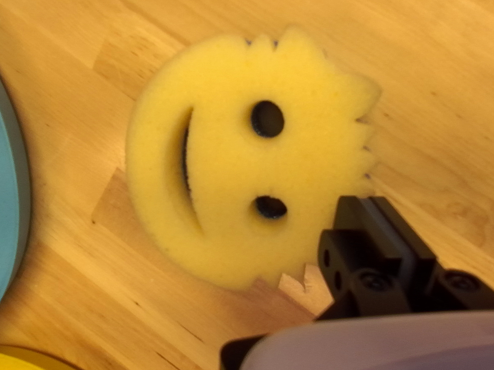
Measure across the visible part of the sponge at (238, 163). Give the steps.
Real size ≈ 10.0 cm
Opposite edges: (166, 256), (324, 54)
Apparent size = √((324 − 166)² + (256 − 54)²) = 256 px
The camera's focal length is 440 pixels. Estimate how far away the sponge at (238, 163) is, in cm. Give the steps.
Depth = focal length × real size / apparent size = 440 × 10.0 / 256 = 17.2 cm
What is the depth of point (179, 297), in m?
0.243
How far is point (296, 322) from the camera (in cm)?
22.2
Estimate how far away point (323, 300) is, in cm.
21.4
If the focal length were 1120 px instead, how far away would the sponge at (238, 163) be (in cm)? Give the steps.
Depth = focal length × real size / apparent size = 1120 × 10.0 / 256 = 43.8 cm
